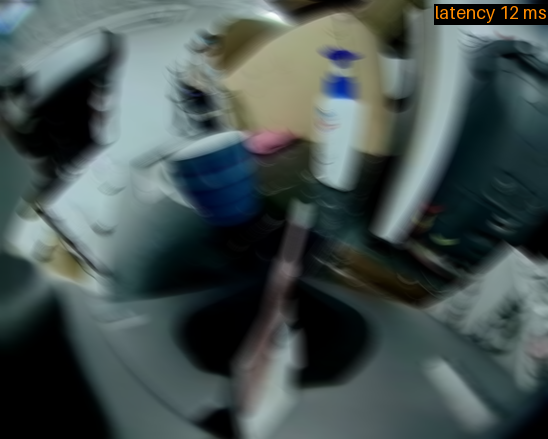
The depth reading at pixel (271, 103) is 33.5 centimeters.
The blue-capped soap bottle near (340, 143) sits 14.8 centimeters from the camera.
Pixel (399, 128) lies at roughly 74.2 centimeters from the camera.
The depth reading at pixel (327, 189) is 19.6 centimeters.
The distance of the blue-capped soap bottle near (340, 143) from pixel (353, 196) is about 7.3 centimeters.
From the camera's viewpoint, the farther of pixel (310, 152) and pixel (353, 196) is pixel (310, 152).
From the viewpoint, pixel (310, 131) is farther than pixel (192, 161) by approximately 23.5 centimeters.
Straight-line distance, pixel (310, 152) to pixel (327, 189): 14.2 centimeters.
